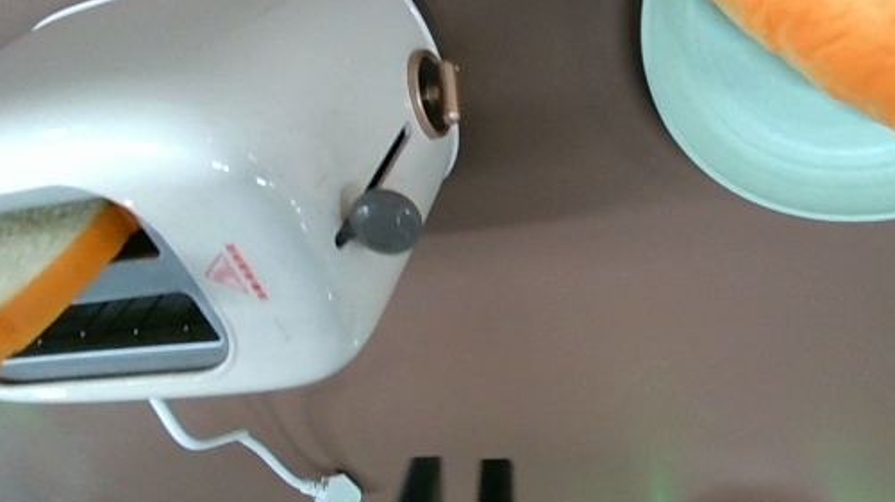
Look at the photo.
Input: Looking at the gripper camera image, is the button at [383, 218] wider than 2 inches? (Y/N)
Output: N.
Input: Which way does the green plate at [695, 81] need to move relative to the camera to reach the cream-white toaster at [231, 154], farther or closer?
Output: Closer.
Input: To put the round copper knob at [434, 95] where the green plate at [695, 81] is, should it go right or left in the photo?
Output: Right.
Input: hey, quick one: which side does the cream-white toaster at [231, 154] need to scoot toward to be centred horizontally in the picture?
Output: Right.
